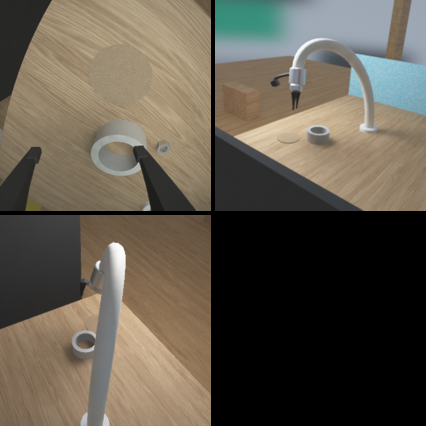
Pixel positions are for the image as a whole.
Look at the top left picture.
Input: distance from fingertips to the roll of tape? Reply in plain English.
Output: About 0.195 meters from the roll of tape.
